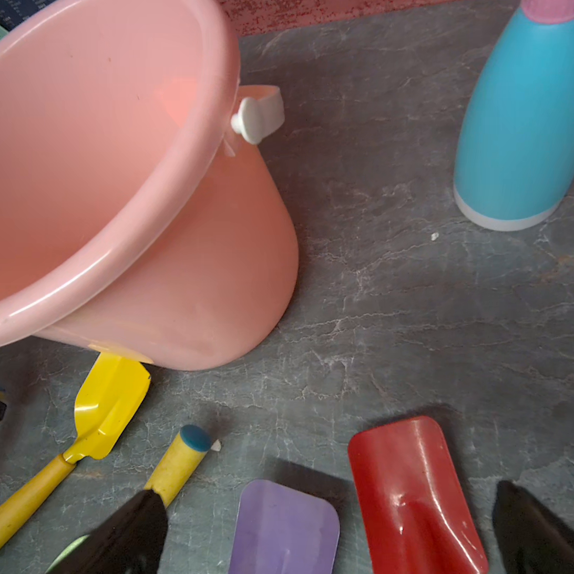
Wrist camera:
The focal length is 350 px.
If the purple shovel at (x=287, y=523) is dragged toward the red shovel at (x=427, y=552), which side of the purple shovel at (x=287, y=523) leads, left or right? right
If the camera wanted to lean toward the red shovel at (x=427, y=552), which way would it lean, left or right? right
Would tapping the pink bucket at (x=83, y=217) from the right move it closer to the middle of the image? no
